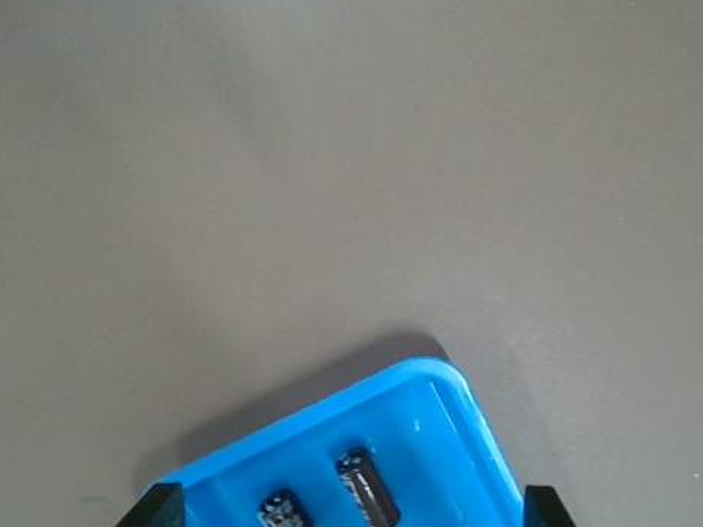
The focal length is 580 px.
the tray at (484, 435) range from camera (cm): 41
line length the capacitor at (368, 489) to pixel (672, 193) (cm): 32
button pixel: no button in this image
